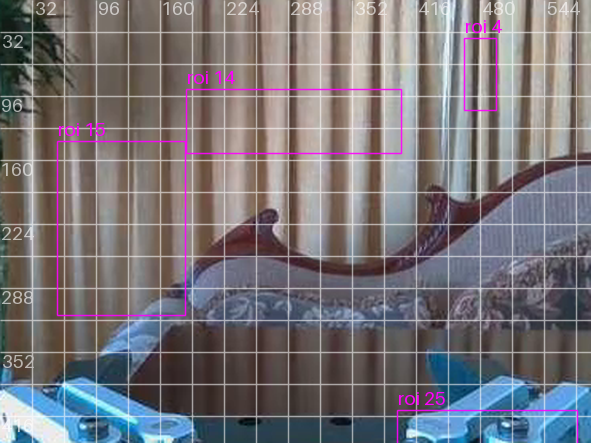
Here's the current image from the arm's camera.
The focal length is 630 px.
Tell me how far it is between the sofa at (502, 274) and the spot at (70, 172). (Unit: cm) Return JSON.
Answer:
{"result_cm": 178}
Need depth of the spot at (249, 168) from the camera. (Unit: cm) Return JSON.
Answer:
{"result_cm": 266}
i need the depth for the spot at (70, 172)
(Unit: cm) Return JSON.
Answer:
{"result_cm": 264}
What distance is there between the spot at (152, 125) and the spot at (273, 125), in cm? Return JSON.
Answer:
{"result_cm": 52}
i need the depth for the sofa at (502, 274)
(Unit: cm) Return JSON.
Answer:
{"result_cm": 193}
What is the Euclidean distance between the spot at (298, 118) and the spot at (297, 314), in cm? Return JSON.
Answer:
{"result_cm": 103}
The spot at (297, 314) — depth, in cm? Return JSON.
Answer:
{"result_cm": 189}
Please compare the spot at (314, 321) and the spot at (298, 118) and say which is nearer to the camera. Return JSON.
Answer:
{"result": "spot at (314, 321)"}
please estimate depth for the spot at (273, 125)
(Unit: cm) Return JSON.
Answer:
{"result_cm": 264}
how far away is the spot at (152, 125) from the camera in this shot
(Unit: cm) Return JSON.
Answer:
{"result_cm": 265}
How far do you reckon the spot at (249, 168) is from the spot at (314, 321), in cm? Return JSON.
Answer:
{"result_cm": 98}
